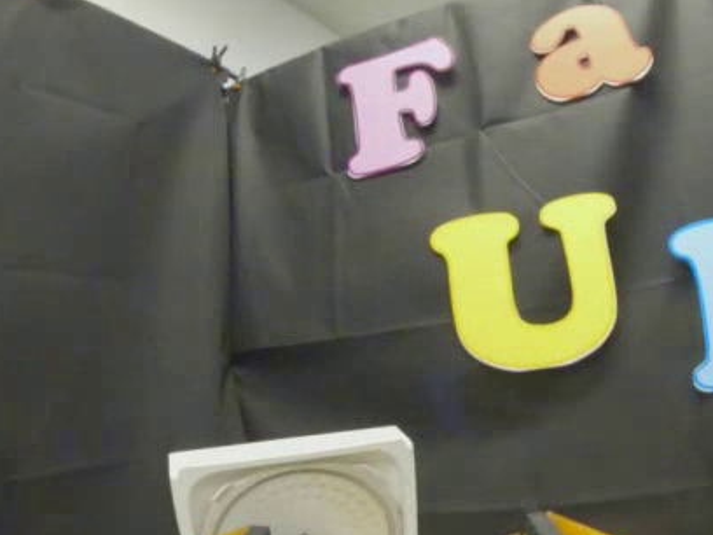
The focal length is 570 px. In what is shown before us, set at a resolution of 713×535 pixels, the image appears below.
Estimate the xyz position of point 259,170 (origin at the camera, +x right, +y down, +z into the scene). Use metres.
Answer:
(-0.247, -0.279, 1.379)

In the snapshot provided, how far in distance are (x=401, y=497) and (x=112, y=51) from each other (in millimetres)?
1255

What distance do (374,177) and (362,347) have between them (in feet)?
1.348

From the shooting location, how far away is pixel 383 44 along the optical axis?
1.295 metres

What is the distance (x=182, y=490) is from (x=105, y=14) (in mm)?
1282

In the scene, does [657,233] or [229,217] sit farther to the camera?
[229,217]

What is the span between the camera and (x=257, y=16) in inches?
105.68

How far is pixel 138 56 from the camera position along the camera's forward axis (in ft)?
4.101

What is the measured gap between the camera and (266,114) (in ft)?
4.677

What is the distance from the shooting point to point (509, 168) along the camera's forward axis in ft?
3.374

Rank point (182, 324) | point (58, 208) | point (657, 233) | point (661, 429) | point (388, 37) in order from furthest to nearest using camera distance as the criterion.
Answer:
point (388, 37) → point (182, 324) → point (58, 208) → point (657, 233) → point (661, 429)

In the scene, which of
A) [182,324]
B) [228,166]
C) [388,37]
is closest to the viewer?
[182,324]

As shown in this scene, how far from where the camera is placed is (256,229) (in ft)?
4.348

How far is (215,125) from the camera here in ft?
4.730

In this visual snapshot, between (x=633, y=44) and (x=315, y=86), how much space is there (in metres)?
0.780

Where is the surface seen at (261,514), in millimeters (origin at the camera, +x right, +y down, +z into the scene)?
(-98, 281, 504)

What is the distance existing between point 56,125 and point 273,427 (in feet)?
2.824

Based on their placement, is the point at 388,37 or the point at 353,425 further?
the point at 388,37

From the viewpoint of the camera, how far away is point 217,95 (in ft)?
4.850

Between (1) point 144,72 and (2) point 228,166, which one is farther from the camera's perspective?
(2) point 228,166

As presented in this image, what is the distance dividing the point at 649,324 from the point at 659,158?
1.107 feet

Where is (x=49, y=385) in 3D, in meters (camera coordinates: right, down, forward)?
(-0.543, 0.230, 0.858)

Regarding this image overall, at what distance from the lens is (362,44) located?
1333mm
